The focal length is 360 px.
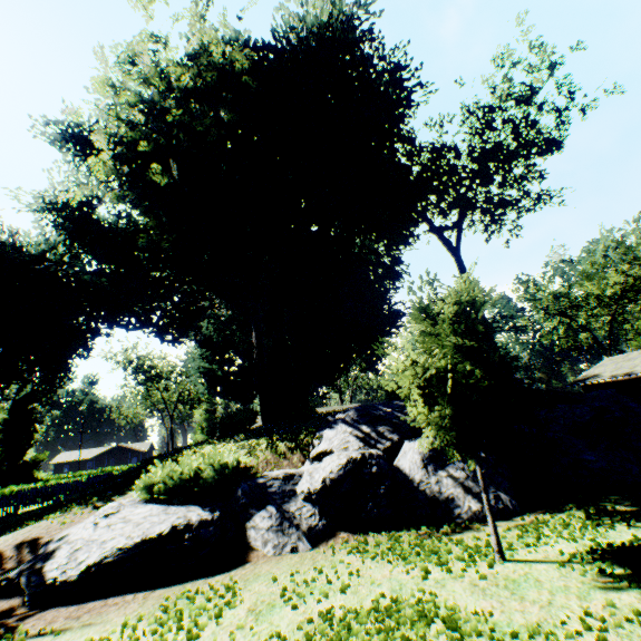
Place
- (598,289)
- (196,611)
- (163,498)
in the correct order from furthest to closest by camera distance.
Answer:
(598,289) > (163,498) > (196,611)

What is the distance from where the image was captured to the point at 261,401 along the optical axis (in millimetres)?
21304

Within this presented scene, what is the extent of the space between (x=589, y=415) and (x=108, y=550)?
13.8 metres

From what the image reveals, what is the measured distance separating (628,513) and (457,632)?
18.9 ft

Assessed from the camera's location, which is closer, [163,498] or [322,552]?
[322,552]

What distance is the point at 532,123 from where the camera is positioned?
17.3 meters

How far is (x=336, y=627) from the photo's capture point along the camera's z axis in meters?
4.54

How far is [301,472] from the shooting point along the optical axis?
10.0m

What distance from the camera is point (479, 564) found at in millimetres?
5970

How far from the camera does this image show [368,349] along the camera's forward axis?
44.9 meters

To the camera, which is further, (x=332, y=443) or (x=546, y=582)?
(x=332, y=443)

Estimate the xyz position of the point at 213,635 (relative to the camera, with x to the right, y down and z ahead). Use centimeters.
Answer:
(-142, 417, 483)

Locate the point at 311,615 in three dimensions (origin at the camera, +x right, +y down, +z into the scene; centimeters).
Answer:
(-13, 405, 502)

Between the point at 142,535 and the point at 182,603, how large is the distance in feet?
6.75

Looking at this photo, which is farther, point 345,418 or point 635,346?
point 635,346

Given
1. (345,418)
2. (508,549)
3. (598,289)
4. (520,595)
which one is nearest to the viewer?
(520,595)

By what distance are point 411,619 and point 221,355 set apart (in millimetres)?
36681

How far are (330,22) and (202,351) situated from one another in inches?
1320

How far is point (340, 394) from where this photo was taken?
6380cm

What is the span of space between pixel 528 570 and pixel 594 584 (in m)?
0.86

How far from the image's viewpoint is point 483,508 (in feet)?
27.2

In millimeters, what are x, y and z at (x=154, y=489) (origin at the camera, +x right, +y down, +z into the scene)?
(-4189, 4261, 9049)

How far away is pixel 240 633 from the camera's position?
4796 mm
